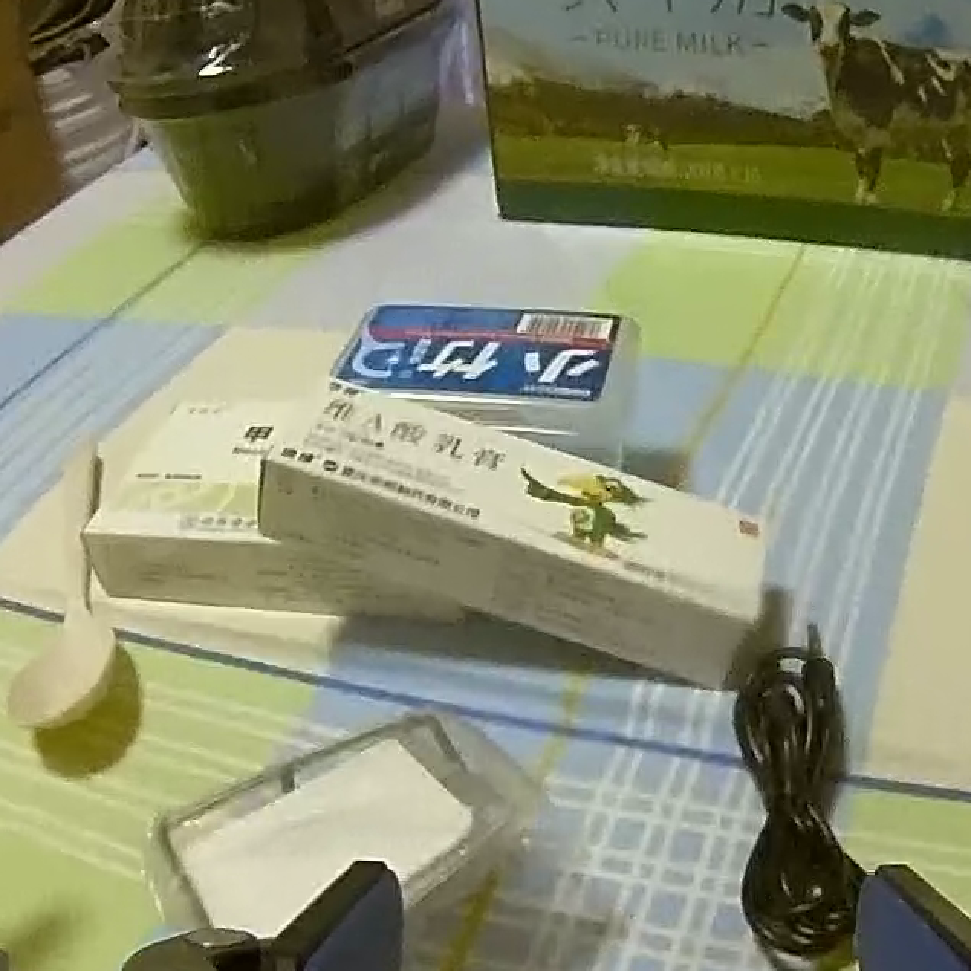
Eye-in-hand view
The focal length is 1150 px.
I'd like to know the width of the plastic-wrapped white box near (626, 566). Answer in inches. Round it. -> I'd estimate 2 inches.
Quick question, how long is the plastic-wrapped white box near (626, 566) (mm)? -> About 125 millimetres.
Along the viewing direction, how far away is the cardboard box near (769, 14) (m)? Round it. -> The depth is 0.41 metres.
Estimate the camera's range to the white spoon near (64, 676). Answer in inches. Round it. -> That's 12 inches.
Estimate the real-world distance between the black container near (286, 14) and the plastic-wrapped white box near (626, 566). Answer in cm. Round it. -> The distance is about 34 centimetres.
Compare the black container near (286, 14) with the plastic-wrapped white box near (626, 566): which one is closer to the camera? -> The plastic-wrapped white box is nearer the lens.
